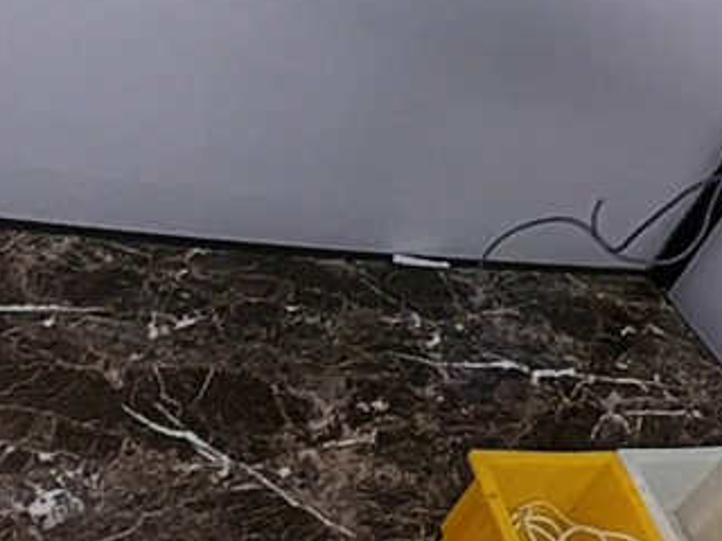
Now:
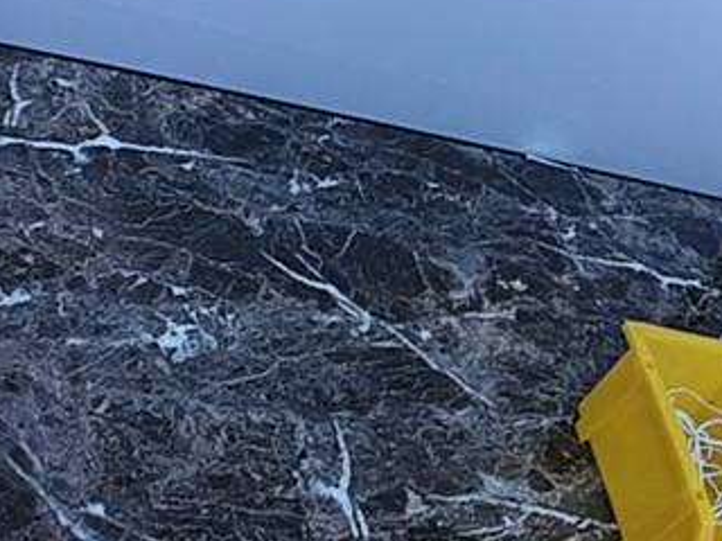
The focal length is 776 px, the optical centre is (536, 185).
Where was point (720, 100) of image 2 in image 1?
[588, 177]
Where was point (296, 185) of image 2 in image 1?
[154, 329]
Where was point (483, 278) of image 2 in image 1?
[343, 403]
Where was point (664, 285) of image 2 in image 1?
[535, 379]
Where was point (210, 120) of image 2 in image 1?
[69, 269]
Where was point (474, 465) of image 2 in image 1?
out of view
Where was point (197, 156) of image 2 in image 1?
[57, 311]
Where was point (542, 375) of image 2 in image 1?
[404, 497]
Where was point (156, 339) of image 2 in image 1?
[27, 507]
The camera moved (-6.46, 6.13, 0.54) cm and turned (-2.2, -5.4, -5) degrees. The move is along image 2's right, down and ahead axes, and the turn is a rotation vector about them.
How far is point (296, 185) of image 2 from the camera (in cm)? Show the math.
Same point in image 1: (154, 329)
Lens distortion: too large to triangulate
Depth: about 52.2 cm
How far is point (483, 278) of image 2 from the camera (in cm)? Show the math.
Same point in image 1: (343, 403)
Lens distortion: too large to triangulate
Depth: about 55.4 cm
